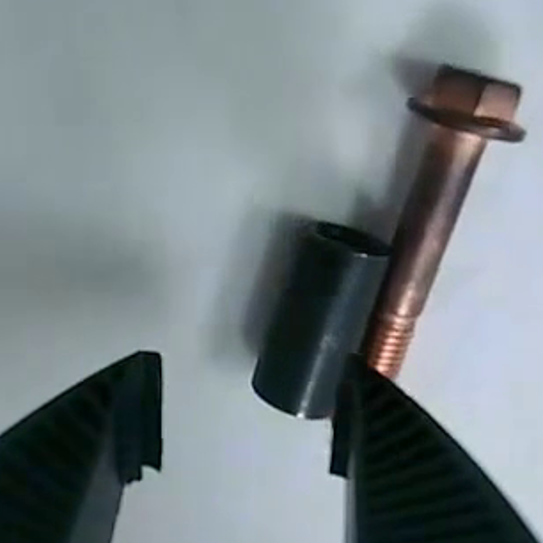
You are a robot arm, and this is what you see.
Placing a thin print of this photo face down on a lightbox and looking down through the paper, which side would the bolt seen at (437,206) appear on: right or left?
Left.
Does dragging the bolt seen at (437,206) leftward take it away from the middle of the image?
No.
